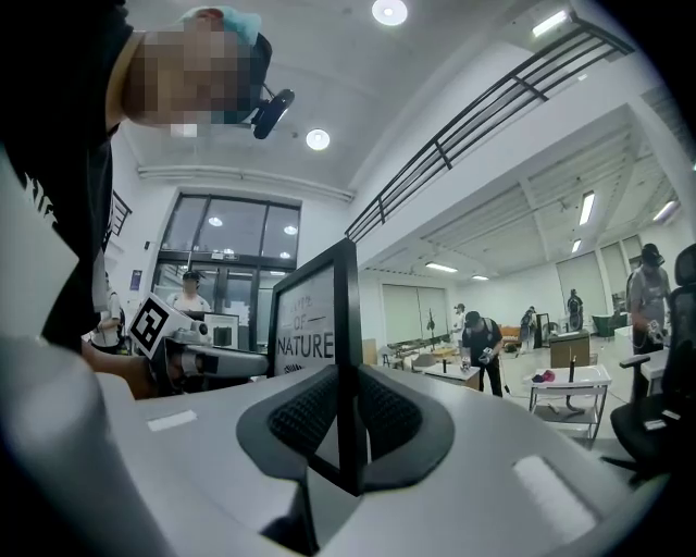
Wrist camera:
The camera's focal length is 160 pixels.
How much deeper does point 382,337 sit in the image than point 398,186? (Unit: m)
Point 382,337 is farther by 1.83 meters.
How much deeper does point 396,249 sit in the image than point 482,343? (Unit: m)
Point 396,249 is farther by 1.14 meters.
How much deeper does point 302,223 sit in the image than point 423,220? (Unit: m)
Point 302,223 is farther by 2.17 meters.
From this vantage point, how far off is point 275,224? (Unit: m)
Looks like 4.16 meters.
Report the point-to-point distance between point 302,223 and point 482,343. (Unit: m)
Roughly 4.53 meters.
